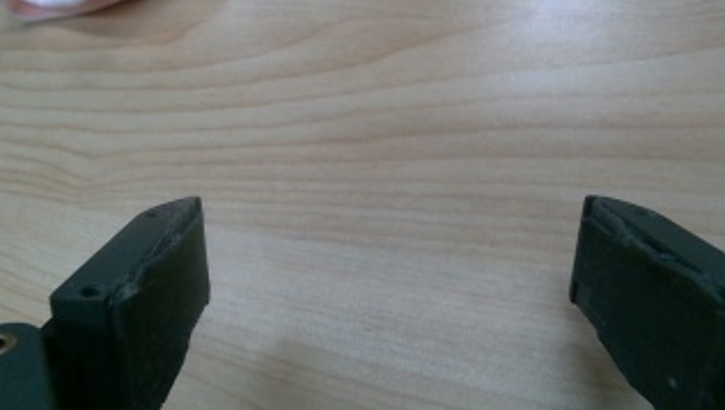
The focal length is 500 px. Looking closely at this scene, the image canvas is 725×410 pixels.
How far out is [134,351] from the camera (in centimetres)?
6.7

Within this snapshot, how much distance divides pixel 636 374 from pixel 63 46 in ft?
0.722

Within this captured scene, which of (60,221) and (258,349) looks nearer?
(258,349)

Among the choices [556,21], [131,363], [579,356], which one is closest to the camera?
[131,363]

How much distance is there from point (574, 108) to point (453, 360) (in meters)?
0.077

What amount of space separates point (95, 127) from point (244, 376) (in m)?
0.106

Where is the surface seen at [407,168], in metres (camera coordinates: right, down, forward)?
(0.012, -0.010, 0.135)

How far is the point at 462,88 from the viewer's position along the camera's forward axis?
0.147 metres

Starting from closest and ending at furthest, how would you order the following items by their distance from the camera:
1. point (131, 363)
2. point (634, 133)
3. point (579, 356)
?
1. point (131, 363)
2. point (579, 356)
3. point (634, 133)

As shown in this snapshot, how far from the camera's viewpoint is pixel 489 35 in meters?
0.157

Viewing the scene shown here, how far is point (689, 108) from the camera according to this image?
0.427ft

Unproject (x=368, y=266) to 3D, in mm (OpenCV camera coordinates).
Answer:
(1, 15, 121)

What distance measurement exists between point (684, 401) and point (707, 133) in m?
0.084

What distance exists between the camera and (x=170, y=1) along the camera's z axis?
7.85 inches

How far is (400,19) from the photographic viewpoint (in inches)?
6.63

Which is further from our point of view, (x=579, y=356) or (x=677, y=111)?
(x=677, y=111)

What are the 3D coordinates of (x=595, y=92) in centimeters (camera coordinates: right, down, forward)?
(6.4, -3.1, 13.8)

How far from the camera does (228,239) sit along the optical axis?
13.3 cm

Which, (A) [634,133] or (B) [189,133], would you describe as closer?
(A) [634,133]

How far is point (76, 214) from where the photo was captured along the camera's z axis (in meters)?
0.147

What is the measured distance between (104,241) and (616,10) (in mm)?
167

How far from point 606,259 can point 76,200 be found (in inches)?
5.67

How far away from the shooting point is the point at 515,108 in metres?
0.140
